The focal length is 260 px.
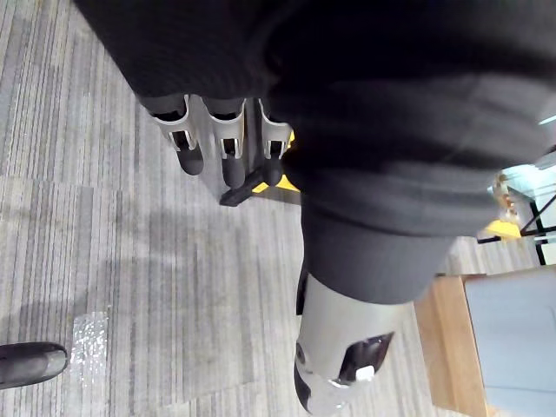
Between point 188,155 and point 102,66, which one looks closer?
point 188,155

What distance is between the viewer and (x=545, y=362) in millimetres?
868

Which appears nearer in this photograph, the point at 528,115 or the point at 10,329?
the point at 528,115

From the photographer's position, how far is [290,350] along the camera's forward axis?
0.745 meters

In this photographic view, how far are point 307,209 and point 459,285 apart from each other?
1335 mm

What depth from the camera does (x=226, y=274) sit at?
68.8 cm

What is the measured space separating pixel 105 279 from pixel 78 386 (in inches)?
7.74

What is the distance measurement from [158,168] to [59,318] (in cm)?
37.0

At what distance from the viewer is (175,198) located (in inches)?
25.99

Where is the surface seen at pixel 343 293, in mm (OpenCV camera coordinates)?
(16, 21, 72)

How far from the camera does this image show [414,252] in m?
0.062

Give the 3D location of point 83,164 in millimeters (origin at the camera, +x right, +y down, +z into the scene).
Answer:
(-438, -114, 575)

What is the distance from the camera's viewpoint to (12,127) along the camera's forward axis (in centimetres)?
52.3

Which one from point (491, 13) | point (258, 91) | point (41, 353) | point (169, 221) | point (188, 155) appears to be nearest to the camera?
point (491, 13)

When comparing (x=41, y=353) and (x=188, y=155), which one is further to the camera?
(x=41, y=353)

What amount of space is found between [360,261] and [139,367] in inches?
25.49

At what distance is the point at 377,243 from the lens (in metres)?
0.061

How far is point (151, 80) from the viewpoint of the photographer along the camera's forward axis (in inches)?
2.81

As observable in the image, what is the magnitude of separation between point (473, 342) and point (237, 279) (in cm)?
102.6

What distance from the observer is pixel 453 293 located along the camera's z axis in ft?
3.756

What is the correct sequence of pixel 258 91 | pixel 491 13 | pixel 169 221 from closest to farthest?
1. pixel 491 13
2. pixel 258 91
3. pixel 169 221

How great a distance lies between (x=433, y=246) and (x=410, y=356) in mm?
1315

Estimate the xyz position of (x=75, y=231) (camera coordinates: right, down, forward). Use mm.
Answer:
(-428, 30, 538)
